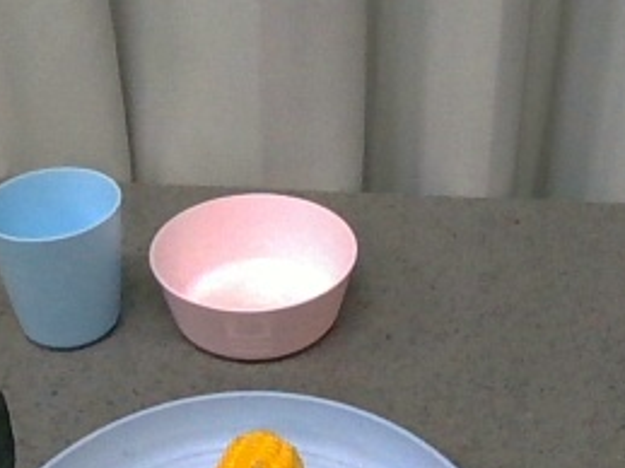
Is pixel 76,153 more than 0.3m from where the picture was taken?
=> yes
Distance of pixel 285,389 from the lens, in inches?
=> 20.9in
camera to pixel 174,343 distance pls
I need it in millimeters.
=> 566mm
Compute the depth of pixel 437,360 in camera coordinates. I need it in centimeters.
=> 55.0cm
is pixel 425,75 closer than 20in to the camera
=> no
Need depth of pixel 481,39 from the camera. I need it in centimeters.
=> 64.7cm
